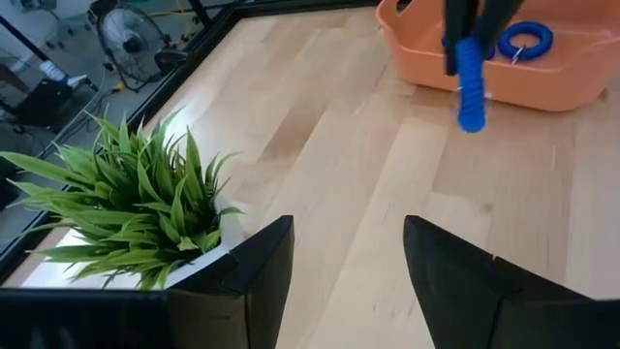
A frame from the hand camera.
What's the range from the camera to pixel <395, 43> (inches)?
About 12.0 in from the camera.

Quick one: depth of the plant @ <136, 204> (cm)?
That's 18.7 cm.

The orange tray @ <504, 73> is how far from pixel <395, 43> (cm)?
That's roughly 10.1 cm.

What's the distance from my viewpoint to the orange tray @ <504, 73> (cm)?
Depth: 25.9 cm.

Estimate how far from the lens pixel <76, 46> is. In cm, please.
Roughly 315.2 cm.

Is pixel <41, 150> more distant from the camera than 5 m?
No

